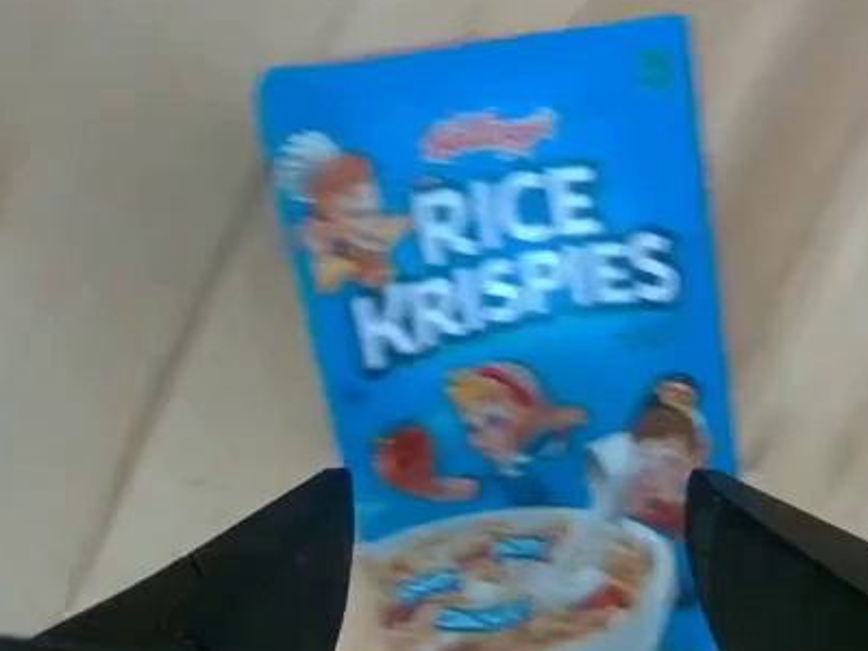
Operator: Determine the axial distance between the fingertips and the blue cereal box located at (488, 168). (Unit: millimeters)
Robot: ~21 millimetres.
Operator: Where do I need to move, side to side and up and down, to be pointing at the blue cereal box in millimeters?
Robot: 5 millimetres to the left, 48 millimetres up.
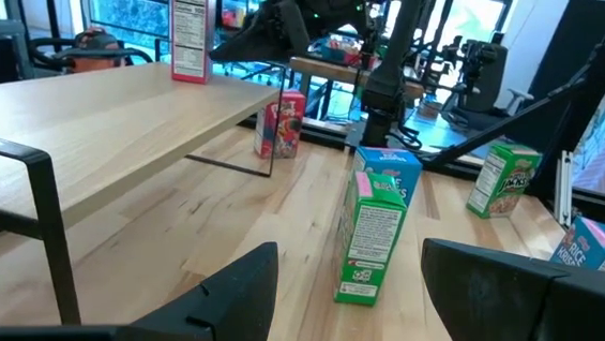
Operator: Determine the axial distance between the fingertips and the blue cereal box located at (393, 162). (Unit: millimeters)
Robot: ~300 millimetres.
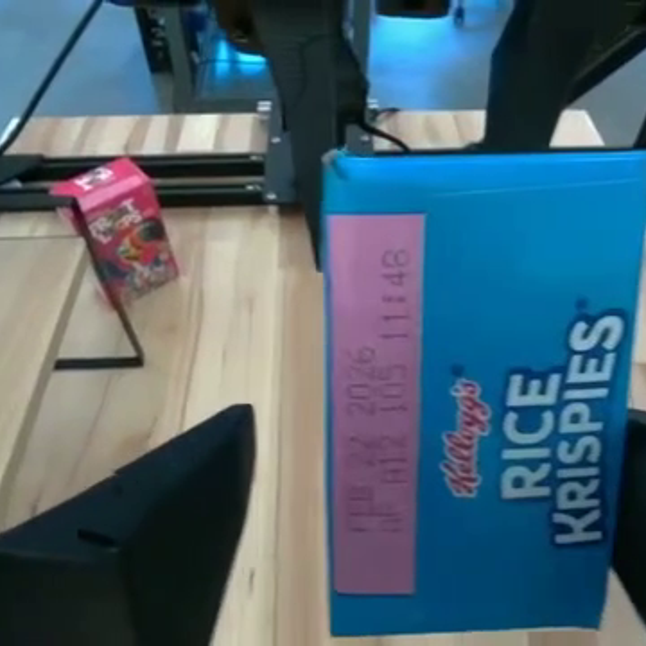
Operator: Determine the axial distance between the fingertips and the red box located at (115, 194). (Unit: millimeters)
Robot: ~383 millimetres.
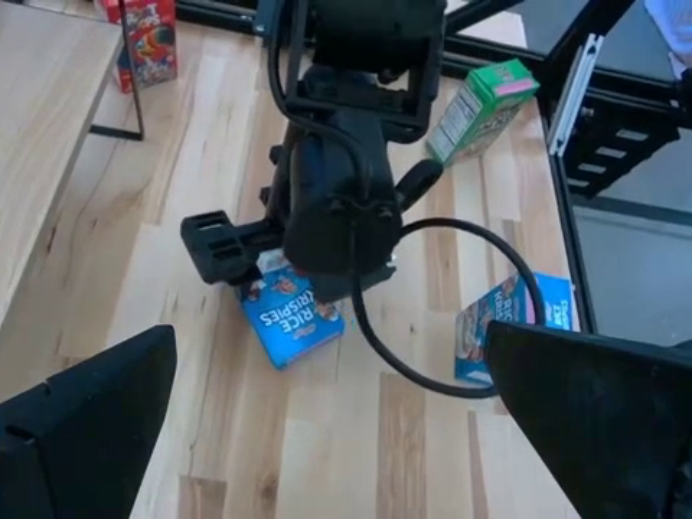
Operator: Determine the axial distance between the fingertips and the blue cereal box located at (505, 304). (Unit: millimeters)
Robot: ~283 millimetres.
